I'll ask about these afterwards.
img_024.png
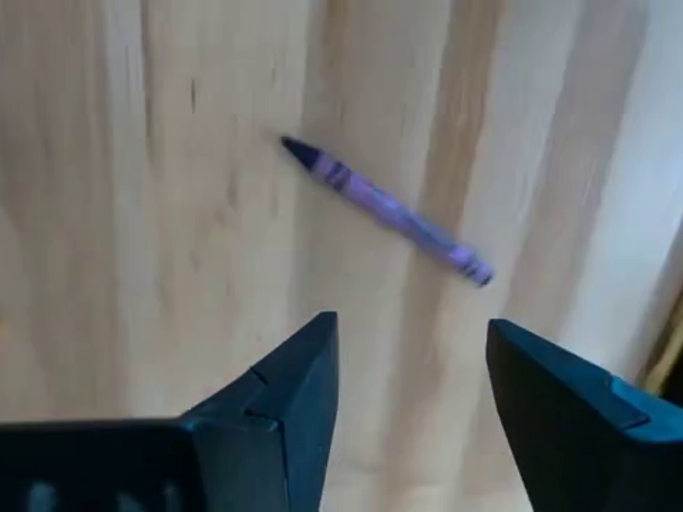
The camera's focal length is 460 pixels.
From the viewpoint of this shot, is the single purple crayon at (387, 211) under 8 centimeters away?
No

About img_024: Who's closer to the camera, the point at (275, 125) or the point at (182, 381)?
point at (275, 125)

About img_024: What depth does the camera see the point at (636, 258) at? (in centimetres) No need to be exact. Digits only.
19

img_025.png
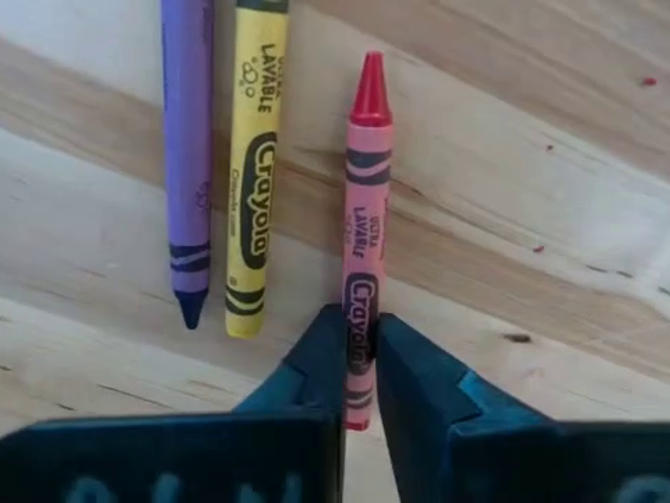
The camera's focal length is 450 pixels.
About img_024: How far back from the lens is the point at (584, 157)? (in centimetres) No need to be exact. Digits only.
17

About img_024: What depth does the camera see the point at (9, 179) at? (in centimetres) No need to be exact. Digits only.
15

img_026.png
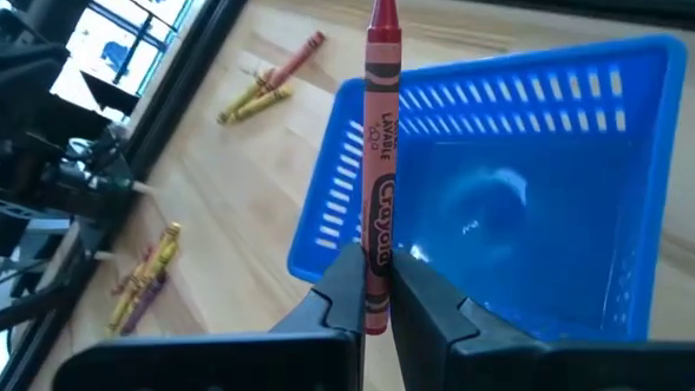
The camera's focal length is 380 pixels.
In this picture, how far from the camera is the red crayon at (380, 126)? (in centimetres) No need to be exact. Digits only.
9

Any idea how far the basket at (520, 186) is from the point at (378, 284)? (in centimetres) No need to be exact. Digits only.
13

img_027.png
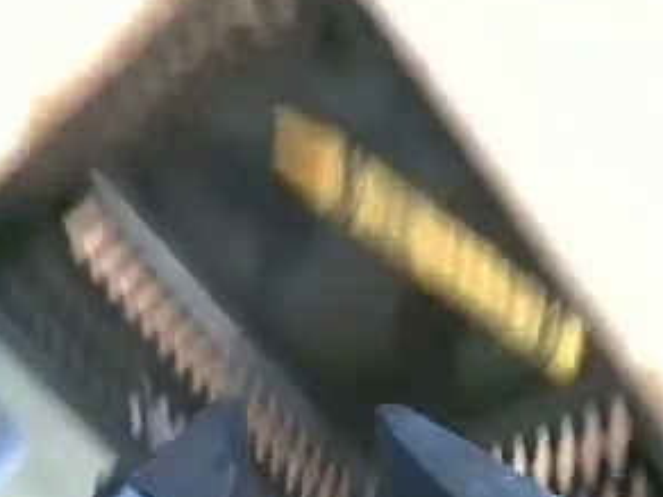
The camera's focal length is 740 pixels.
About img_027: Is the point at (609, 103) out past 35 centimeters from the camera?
No

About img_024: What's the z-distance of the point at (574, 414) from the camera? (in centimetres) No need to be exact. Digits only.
7

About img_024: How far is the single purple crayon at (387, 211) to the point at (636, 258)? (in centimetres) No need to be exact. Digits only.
11

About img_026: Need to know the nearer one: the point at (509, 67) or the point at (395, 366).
point at (509, 67)

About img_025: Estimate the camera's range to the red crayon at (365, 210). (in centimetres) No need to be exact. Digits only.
9

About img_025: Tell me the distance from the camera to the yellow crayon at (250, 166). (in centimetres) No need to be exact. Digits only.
8

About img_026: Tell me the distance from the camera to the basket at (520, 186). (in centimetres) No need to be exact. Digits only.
20

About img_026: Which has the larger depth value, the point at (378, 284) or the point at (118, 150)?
point at (118, 150)

